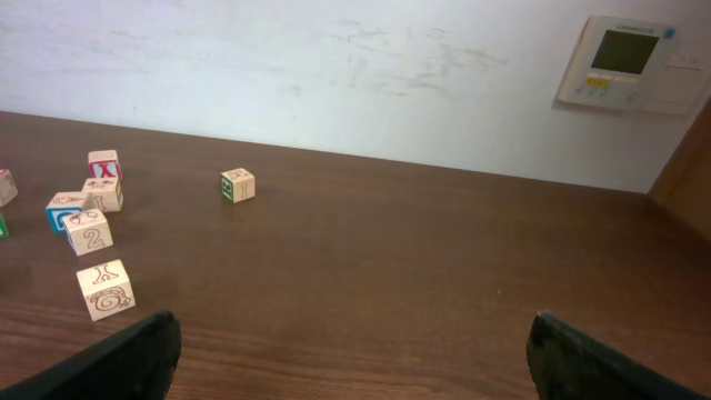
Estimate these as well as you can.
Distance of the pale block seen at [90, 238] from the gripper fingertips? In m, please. 0.344
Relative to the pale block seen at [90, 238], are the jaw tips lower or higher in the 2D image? lower
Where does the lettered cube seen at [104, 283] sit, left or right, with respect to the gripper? left
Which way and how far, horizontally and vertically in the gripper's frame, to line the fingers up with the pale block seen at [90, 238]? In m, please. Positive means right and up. [-0.247, -0.102]
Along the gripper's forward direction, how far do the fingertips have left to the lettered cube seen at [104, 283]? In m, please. 0.148
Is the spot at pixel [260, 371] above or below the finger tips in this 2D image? below
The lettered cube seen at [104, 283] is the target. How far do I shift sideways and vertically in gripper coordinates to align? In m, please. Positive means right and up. [-0.190, -0.101]
